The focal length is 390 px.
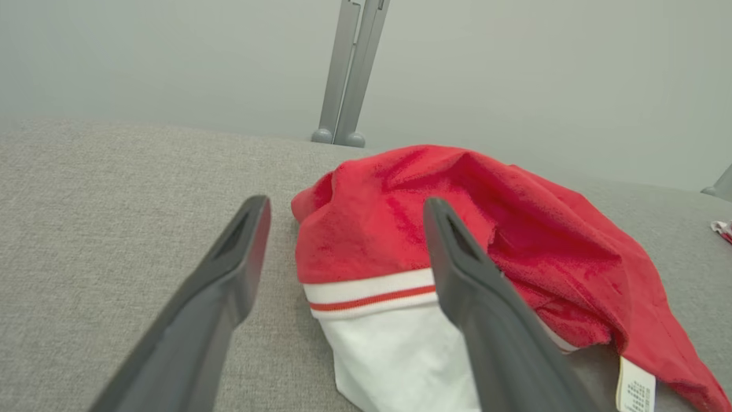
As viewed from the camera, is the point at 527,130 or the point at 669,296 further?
the point at 527,130

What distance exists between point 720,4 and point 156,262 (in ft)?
3.338

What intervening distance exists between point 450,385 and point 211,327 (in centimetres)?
14.9

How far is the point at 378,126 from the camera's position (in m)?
0.744

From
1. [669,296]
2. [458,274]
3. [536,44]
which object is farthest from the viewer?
[536,44]

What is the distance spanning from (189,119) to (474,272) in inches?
27.37

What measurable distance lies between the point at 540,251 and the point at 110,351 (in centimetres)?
23.8

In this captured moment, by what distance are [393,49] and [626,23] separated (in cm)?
43.4

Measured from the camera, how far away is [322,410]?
0.614 ft

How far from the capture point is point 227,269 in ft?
0.254

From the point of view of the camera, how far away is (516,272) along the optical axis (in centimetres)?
23.5

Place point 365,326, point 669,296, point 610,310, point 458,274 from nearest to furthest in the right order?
point 458,274, point 365,326, point 610,310, point 669,296

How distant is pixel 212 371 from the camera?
0.069 m

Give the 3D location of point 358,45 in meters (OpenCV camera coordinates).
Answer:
(-0.014, -0.274, 0.642)

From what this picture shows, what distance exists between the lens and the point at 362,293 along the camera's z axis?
0.181m

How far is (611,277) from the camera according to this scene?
0.223m

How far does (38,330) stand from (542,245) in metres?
0.274

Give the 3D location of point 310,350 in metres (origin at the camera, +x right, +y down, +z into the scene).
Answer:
(-0.030, 0.077, 0.208)

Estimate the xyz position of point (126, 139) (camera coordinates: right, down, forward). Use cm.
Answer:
(-22.0, -6.1, 33.2)

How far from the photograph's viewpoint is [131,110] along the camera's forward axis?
0.632 m

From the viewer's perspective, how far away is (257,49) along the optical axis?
0.613 metres

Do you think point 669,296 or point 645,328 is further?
point 669,296

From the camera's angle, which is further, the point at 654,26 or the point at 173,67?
the point at 654,26
